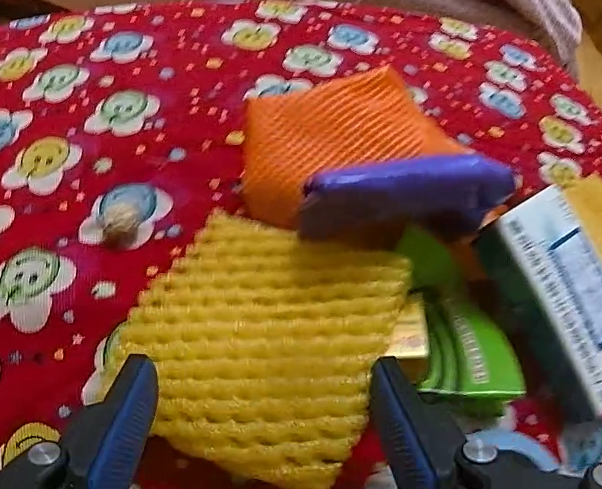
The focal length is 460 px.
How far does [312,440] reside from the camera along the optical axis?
11.2 centimetres

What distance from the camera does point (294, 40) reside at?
0.953 feet

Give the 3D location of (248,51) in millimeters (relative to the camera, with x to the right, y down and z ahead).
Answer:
(-32, -125, 274)

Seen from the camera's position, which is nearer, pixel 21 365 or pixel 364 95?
pixel 21 365

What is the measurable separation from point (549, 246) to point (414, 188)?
0.069m

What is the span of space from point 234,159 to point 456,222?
10.8 centimetres

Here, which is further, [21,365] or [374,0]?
[374,0]

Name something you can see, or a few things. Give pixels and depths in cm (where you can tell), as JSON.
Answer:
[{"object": "orange foam net", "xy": [334, 136]}, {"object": "small nut-like scrap", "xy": [120, 228], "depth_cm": 16.9}, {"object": "large yellow foam net", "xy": [268, 336]}, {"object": "purple packet", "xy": [408, 191], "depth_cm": 13.7}]

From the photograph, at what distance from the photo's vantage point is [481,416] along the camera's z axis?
5.85 inches

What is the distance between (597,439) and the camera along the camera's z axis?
0.148 m

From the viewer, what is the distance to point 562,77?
0.345 m

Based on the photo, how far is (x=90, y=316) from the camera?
149mm

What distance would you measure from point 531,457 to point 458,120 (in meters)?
0.200

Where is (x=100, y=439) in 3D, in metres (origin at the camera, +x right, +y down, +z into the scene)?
(-0.039, 0.038, 0.077)

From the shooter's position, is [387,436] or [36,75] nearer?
[387,436]

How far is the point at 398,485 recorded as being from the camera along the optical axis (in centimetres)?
8.8

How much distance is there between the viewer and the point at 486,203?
149 millimetres

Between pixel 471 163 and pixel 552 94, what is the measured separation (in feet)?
0.817
